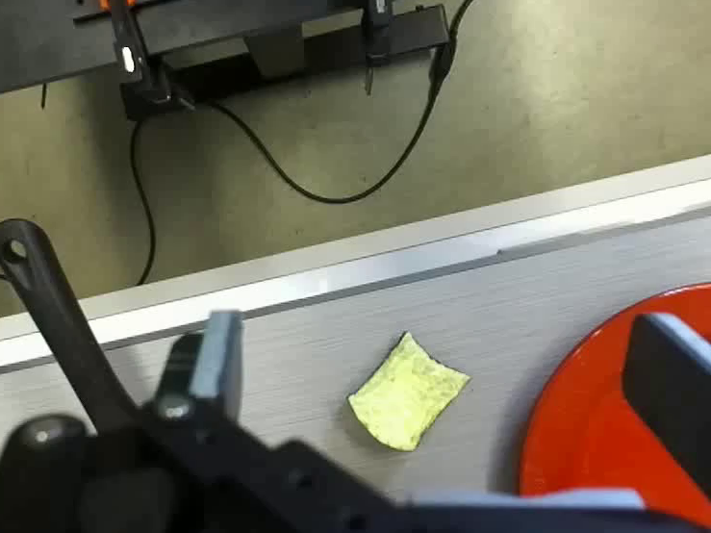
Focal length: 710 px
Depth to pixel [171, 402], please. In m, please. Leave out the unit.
0.11
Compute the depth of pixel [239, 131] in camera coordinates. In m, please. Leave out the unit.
1.42
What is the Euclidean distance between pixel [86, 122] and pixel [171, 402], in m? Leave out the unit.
1.43
